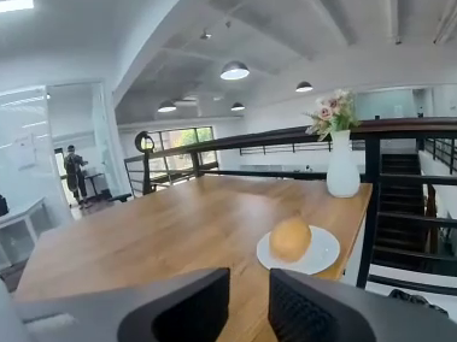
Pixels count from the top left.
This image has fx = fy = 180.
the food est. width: 78 millimeters
